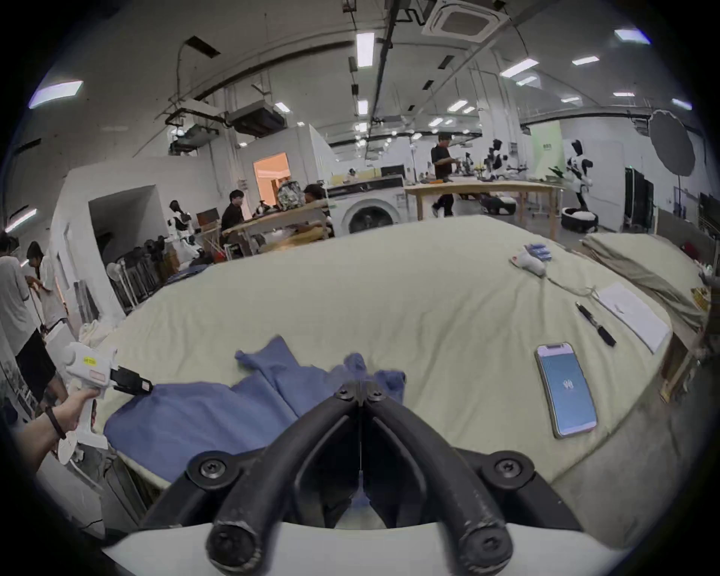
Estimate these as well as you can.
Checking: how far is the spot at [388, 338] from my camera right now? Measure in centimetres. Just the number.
34.5

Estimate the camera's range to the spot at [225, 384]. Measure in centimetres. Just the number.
29.0

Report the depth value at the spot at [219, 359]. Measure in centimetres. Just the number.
34.3

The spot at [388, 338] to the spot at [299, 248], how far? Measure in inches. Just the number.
27.1

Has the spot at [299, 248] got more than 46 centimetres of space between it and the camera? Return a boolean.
True

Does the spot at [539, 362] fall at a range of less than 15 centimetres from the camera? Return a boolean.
False

